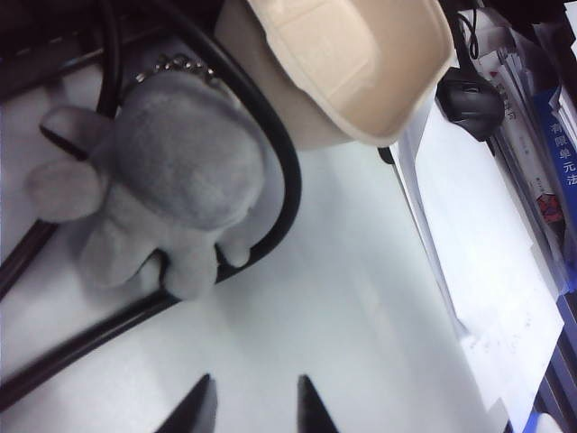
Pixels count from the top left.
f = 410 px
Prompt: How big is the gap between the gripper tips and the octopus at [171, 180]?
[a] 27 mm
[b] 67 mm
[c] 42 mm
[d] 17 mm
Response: b

